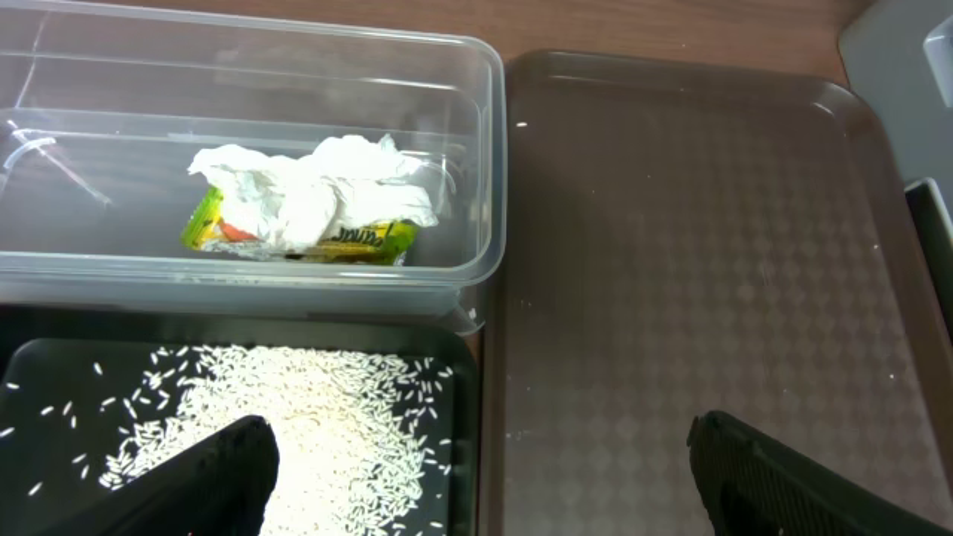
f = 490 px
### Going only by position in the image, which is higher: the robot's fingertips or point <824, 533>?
In the image, the robot's fingertips appear higher than point <824, 533>.

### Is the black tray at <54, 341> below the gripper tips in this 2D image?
No.

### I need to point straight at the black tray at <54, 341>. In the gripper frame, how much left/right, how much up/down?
The gripper should go 240 mm to the left and 83 mm down.

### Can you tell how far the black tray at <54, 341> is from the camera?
The depth is 269 mm.

